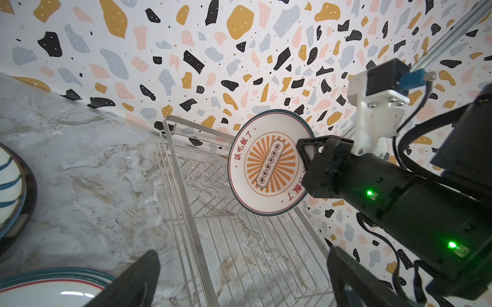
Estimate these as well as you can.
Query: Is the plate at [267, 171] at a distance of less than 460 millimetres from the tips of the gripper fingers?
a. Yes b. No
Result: a
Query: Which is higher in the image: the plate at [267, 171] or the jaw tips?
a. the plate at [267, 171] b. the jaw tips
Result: a
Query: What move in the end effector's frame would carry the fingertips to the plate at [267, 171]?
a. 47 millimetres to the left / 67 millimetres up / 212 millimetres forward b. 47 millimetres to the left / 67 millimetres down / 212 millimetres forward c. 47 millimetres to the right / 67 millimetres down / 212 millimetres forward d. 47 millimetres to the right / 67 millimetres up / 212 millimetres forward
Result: c
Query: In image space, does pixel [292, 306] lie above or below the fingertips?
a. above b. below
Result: b
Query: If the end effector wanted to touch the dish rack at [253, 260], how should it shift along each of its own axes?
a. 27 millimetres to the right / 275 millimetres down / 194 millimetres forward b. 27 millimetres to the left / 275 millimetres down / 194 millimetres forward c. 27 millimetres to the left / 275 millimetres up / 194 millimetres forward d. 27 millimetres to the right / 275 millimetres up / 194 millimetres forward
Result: a
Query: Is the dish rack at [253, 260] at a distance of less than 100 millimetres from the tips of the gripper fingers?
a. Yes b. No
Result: b
